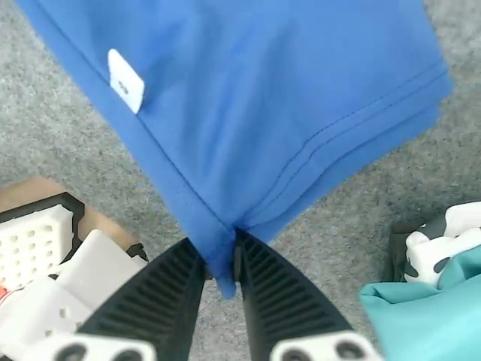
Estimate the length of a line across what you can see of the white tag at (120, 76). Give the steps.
Actual size ≈ 2.2 cm
Endpoints: (107, 61), (142, 101)
Size in the image = sqrt((142 - 107)^2 + (101 - 61)^2) = 53 px
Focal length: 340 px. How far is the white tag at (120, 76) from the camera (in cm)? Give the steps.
Depth = focal length * actual size / size in the image = 340 * 2.2 / 53 = 14.1 cm
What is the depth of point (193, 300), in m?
0.10
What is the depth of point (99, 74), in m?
0.14
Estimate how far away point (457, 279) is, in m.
0.17
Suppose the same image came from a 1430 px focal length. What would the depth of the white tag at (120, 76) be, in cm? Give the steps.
Depth = focal length * actual size / size in the image = 1430 * 2.2 / 53 = 59.4 cm
